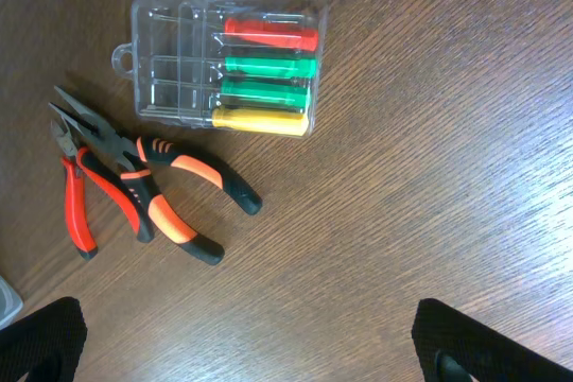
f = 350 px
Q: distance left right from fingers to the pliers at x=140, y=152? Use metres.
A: 0.072 m to the left.
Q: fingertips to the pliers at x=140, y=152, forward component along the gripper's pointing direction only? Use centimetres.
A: Roughly 14.5 cm.
